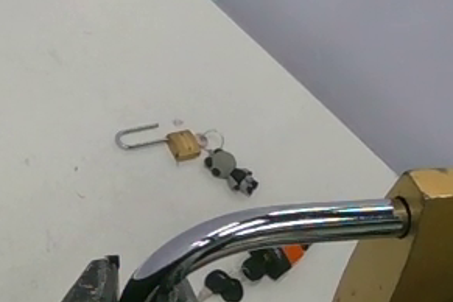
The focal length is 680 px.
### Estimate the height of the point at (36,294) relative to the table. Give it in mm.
0 mm

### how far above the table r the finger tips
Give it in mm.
395 mm

